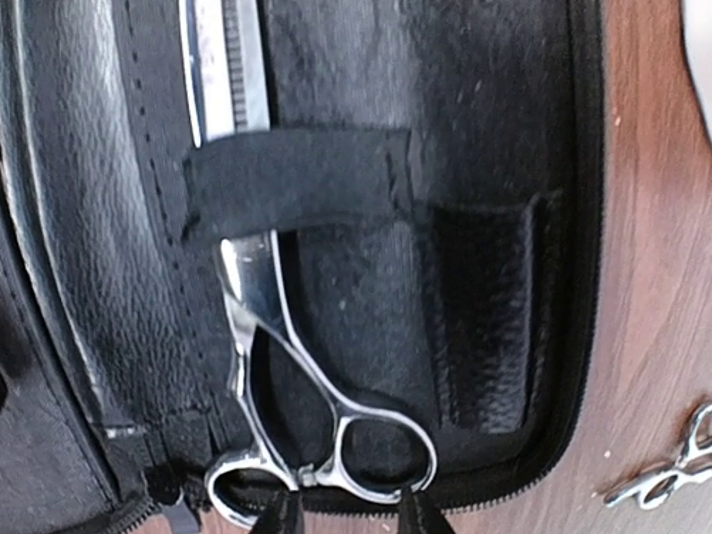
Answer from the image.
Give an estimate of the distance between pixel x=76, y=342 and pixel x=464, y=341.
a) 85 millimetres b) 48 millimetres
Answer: a
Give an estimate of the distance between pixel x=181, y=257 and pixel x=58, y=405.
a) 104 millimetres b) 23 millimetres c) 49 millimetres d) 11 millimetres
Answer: c
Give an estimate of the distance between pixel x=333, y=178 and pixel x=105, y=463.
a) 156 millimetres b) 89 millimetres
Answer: b
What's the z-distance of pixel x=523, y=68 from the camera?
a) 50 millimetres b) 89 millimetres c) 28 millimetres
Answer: b
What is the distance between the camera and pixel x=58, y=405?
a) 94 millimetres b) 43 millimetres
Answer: a
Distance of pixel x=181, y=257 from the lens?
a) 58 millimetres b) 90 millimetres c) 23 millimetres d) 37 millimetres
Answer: b
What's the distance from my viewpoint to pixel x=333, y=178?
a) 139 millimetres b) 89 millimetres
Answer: b
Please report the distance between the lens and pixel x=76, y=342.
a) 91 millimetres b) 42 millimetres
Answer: a
